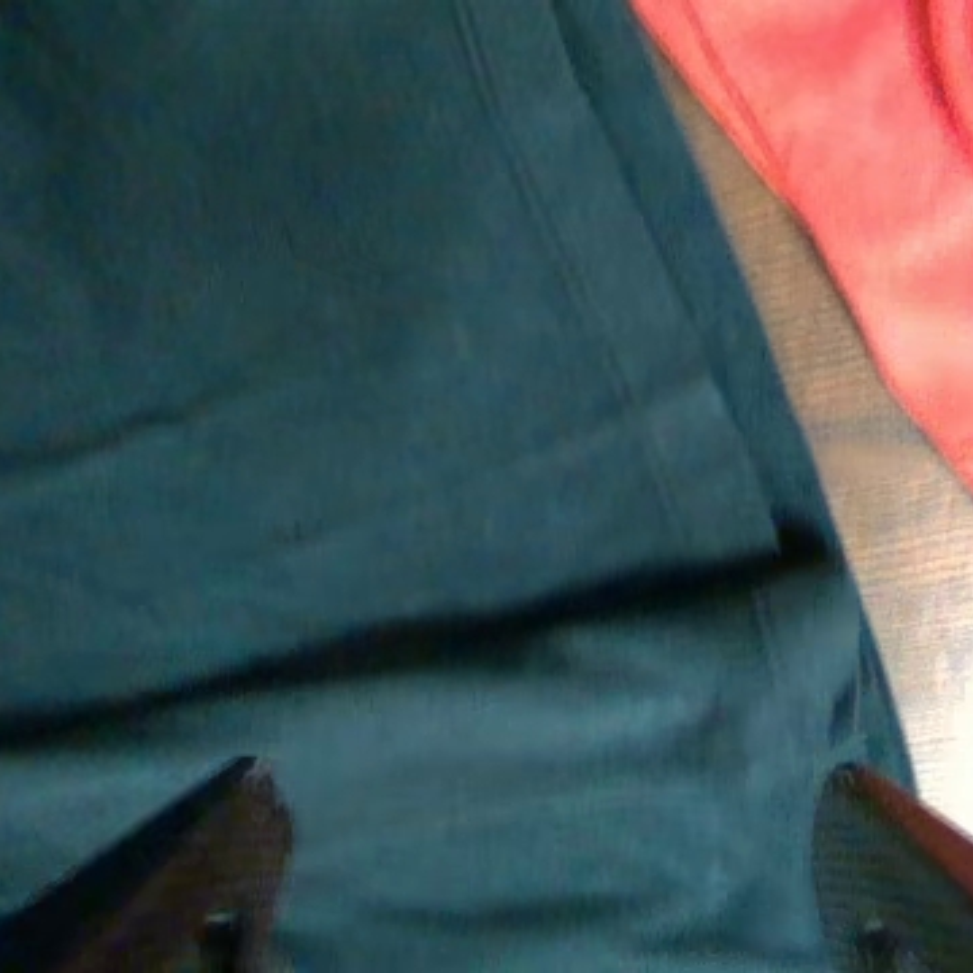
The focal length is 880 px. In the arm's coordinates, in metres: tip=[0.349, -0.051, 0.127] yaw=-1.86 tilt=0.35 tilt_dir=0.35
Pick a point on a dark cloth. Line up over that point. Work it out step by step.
Dark cloth: pixel (244, 433)
Going straight down, the gripper lands at: (662, 544)
Offset right in the picture: about -0.119 m
Offset up in the picture: about 0.025 m
Picture right, in the arm's axes = (cos(yaw), sin(yaw)) = (cos(-1.86), sin(-1.86)) = (-0.285, -0.958)
Picture up, in the arm's axes = (-sin(yaw), cos(yaw)) = (0.958, -0.285)
Move = offset right * picture right + offset up * picture up = -0.119 * (-0.285, -0.958) + 0.025 * (0.958, -0.285) = (0.058, 0.107) m
New position = tip + move = (0.349, -0.051) + (0.058, 0.107) = (0.407, 0.056) m
Length of the move = sqrt(0.058^2 + 0.107^2) = 0.122 m
Lined up before the move (within 0.02 m)? 0.122 >= 0.02, so no
